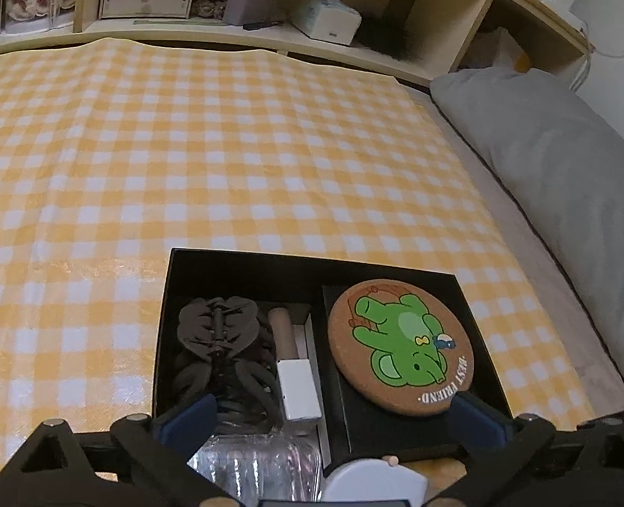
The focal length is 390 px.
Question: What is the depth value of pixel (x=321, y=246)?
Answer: I'd estimate 340 millimetres.

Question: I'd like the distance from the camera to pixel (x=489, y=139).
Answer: It's roughly 559 millimetres from the lens.

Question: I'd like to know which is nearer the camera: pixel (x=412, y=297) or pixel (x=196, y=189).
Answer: It's pixel (x=412, y=297).

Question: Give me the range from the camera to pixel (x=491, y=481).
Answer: Its depth is about 60 millimetres.

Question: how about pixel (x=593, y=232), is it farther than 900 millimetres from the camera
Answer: No

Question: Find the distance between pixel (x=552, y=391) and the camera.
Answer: About 302 millimetres from the camera.

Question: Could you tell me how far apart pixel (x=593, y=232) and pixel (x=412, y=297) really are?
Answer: Around 354 millimetres, point to point.

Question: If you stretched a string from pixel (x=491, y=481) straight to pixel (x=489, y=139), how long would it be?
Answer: roughly 604 millimetres

